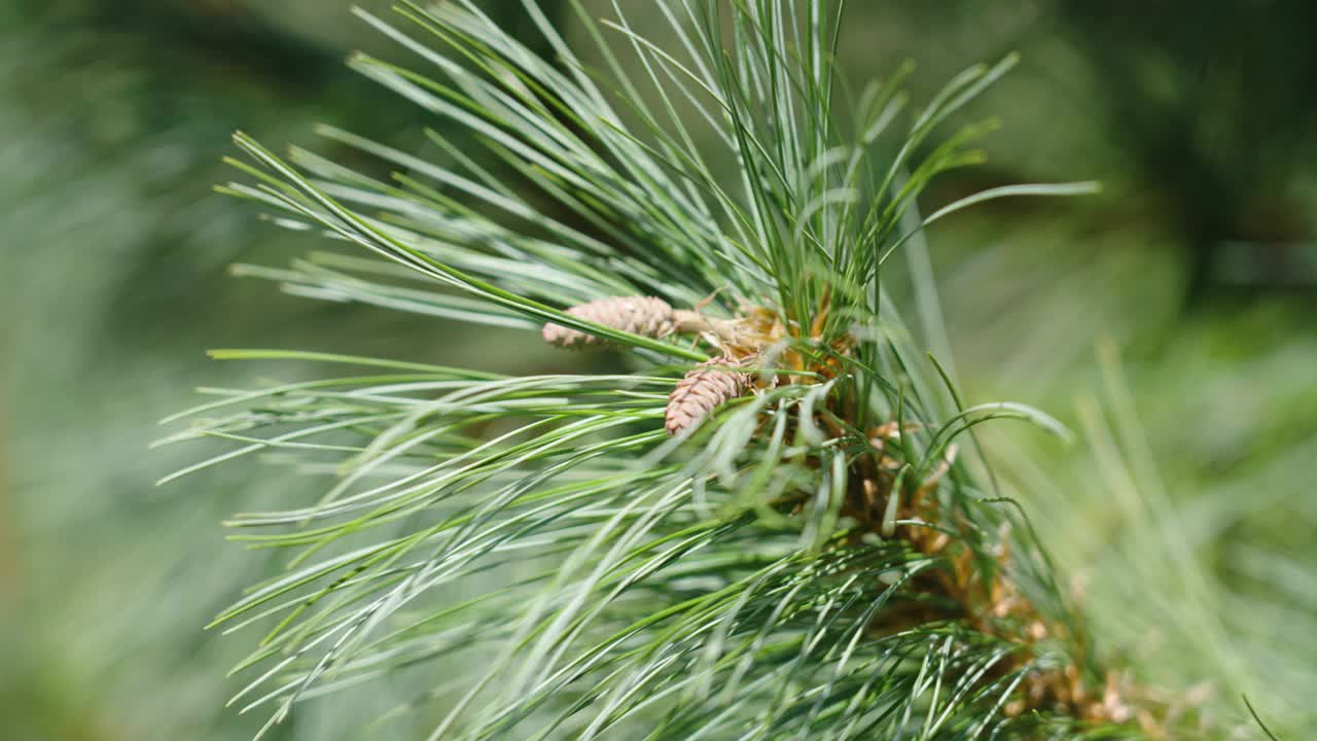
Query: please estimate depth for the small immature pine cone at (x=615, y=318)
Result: Its depth is about 7.0 inches.
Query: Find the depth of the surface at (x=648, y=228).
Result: About 8.3 inches from the camera.
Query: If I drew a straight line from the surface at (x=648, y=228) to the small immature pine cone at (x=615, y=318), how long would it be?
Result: About 1.6 inches.
